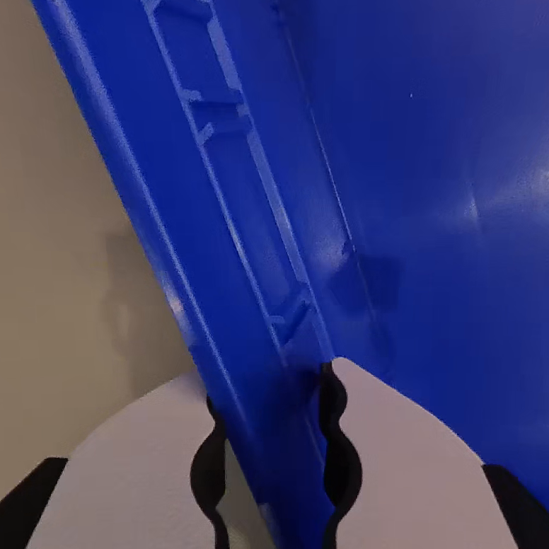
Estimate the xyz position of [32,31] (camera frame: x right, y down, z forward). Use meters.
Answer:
(-0.077, -0.073, 0.205)

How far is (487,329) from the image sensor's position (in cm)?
18.4

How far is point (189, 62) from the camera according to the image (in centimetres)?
12.7

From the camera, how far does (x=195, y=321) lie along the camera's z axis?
107 mm

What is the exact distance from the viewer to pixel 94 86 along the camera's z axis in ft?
0.33

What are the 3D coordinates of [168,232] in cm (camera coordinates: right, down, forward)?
(-1.9, -0.6, 10.4)

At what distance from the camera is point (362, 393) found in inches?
4.33

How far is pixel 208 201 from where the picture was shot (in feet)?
0.39

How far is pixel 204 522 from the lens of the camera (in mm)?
76

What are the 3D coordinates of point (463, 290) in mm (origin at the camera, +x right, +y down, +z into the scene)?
(60, 7, 183)

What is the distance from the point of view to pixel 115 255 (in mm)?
219

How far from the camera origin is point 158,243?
0.10m
